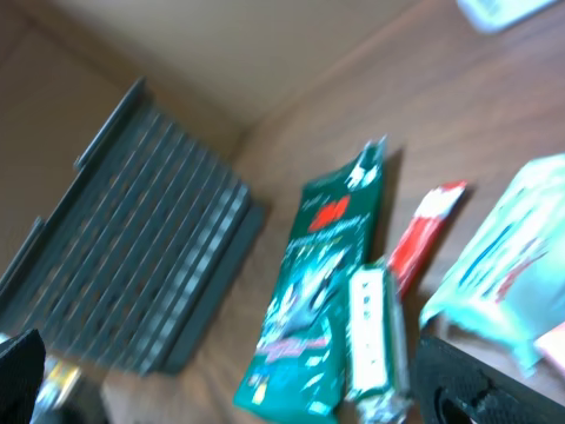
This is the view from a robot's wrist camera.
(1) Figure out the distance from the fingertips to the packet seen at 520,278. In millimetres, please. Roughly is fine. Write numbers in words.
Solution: One hundred seventy-eight millimetres
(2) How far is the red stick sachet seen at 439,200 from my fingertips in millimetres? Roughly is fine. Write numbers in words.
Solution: Two hundred seventy-seven millimetres
